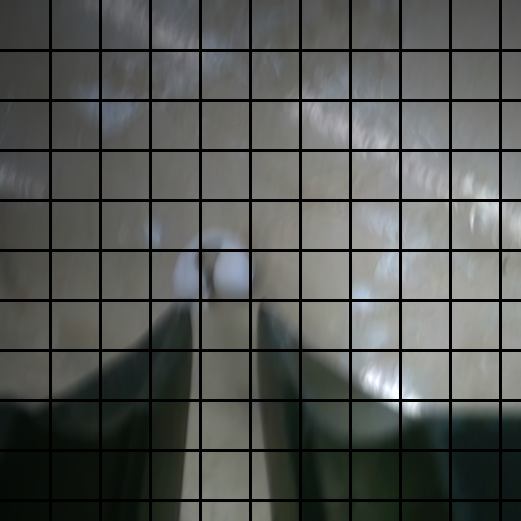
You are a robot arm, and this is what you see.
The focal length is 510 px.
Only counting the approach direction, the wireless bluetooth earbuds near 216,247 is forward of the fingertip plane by three centimetres.
